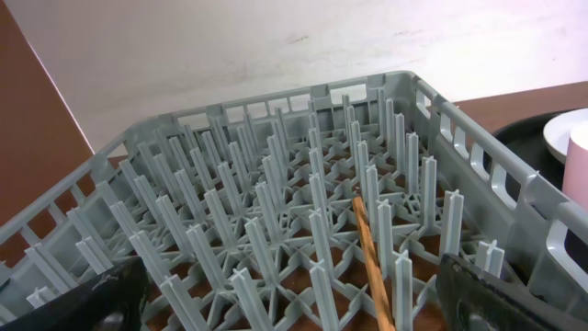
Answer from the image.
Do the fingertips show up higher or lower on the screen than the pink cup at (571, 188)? lower
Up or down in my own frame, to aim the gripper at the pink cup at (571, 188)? down
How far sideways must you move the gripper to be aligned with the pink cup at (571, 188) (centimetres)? right: 25.2
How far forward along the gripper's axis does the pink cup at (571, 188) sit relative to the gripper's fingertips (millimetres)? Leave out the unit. 163
